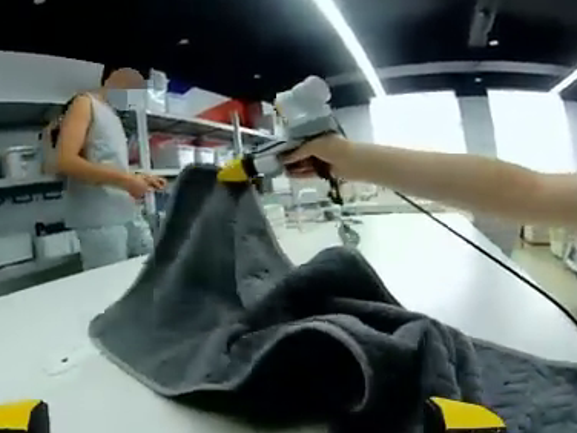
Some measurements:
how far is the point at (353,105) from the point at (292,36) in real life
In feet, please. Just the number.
10.5
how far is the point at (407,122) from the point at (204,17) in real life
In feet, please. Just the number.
15.0
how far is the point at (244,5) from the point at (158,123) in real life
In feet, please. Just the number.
4.9
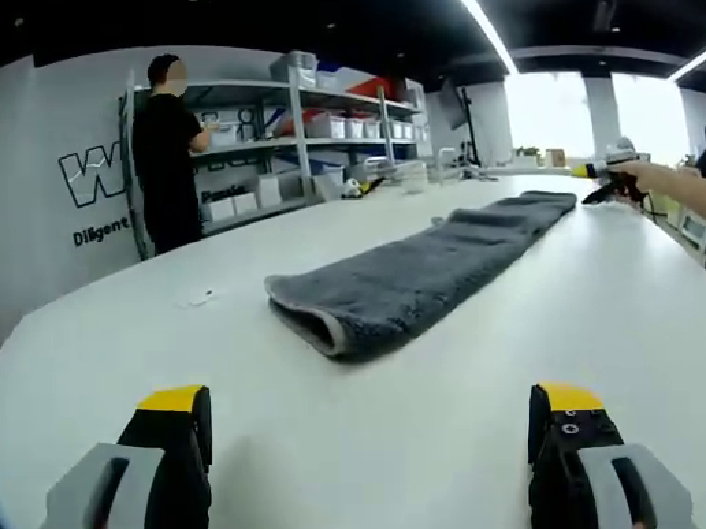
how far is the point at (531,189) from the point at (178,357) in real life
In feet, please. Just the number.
3.7
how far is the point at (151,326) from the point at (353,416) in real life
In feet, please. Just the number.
0.9
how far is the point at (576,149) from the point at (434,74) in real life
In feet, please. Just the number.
10.8
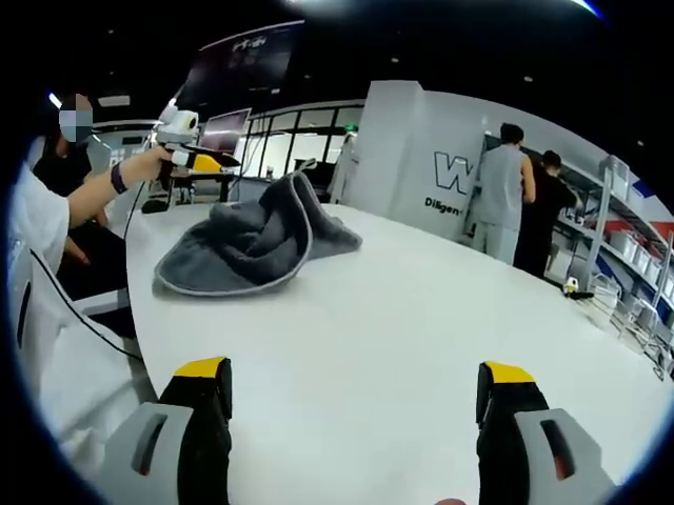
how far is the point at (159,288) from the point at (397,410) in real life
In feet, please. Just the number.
0.9
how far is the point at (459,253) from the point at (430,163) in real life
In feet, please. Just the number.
7.1
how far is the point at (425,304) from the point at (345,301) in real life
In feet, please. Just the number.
0.4
